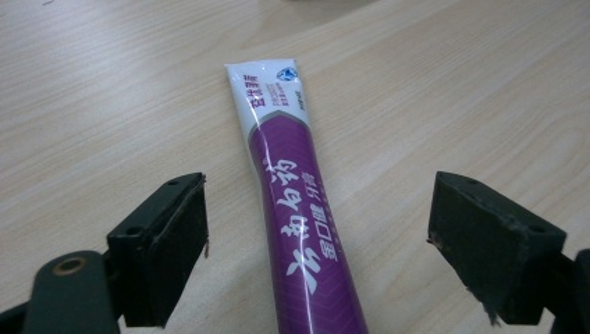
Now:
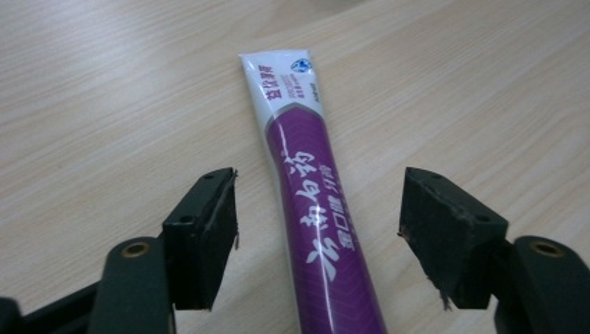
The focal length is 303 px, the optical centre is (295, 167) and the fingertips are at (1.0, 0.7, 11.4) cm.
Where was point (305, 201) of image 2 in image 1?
[286, 209]
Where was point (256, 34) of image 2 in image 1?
[243, 44]
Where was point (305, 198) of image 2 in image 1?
[286, 207]
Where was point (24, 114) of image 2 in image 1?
[4, 128]
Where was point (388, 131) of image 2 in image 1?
[376, 138]
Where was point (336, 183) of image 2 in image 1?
[319, 191]
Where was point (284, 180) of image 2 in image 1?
[266, 189]
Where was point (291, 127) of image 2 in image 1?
[274, 135]
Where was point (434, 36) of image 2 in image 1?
[422, 44]
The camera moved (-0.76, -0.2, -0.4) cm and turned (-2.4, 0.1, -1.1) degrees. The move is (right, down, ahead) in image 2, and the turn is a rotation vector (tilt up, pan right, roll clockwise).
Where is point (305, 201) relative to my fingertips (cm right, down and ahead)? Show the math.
Match in image 1: (286, 209)
Lens distortion: small
Without the rotation = (286, 209) rotated by (2.4, -0.1, 1.1) degrees = (285, 196)
Shift in x = 285 - 305 = -20 px
Pixels from centre = 285 - 295 = -10 px
Depth = (focal length × move right - pixels from centre × move ahead) / shift = (303 × (-0.76) - (-10) × (-0.4)) / (-20) = (-230.28 - 4) / (-20) = -234.28 / (-20) = 11.7 cm
Right of the camera = (x - centre x) × depth / focal length = (305 - 295) × 11.7 / 303 = 0.4 cm
Down from the camera = (y - centre y) × depth / focal length = (201 - 167) × 11.7 / 303 = 1.3 cm
Offset = (right, down, depth) - fingertips = (0.4, 1.3, 11.7) - (1.0, 0.7, 11.4) = (-0.6, 0.6, 0.3) cm
Is that point where the fingertips would close? yes
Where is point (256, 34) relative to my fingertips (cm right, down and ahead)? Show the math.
Match in image 1: (243, 44)
Lens distortion: small
Without the rotation = (243, 44) rotated by (2.4, -0.1, 1.1) degrees = (244, 28)
Shift in x = 244 - 256 = -12 px
Pixels from centre = 244 - 295 = -51 px
Depth = (focal length × move right - pixels from centre × move ahead) / shift = (303 × (-0.76) - (-51) × (-0.4)) / (-12) = (-230.28 - 20.4) / (-12) = -250.68 / (-12) = 20.9 cm
Right of the camera = (x - centre x) × depth / focal length = (256 - 295) × 20.9 / 303 = -2.7 cm
Down from the camera = (y - centre y) × depth / focal length = (34 - 167) × 20.9 / 303 = -9.2 cm
Offset = (right, down, depth) - fingertips = (-2.7, -9.2, 20.9) - (1.0, 0.7, 11.4) = (-3.7, -9.9, 9.5) cm
Is that point where the fingertips would close? no
